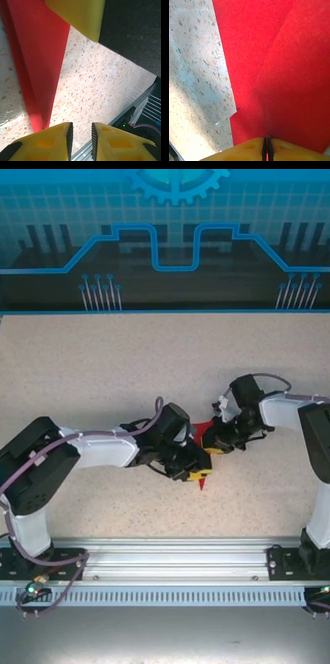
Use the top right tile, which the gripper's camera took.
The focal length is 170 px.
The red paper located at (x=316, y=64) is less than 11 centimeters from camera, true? Yes
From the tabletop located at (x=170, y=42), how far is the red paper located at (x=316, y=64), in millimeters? ~133 millimeters
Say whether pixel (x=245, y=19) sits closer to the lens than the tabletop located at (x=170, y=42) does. Yes
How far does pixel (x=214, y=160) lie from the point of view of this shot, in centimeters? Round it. ~7 centimeters
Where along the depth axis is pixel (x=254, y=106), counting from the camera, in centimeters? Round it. ~9 centimeters
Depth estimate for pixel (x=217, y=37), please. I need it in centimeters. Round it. ~9 centimeters
